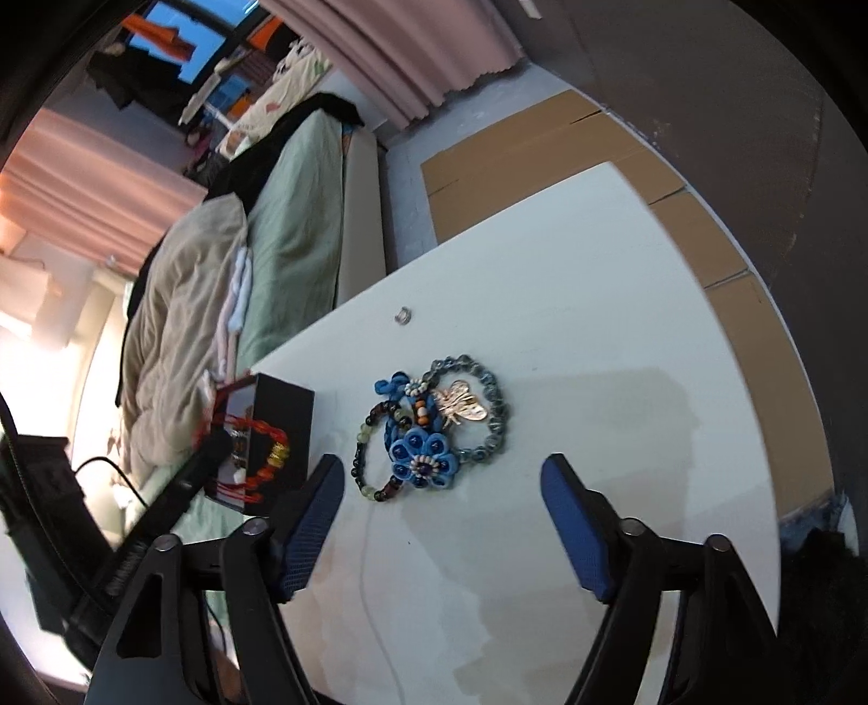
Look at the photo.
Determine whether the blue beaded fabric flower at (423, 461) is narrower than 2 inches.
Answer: yes
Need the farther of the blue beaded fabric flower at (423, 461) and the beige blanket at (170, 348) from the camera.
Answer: In terms of distance to the camera, between the blue beaded fabric flower at (423, 461) and the beige blanket at (170, 348) the larger belongs to the beige blanket.
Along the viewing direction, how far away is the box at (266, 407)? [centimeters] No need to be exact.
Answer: The distance from the camera to the box at (266, 407) is 24 centimeters.
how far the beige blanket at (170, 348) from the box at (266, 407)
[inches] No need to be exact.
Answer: The beige blanket at (170, 348) and the box at (266, 407) sit about 19 inches from each other.
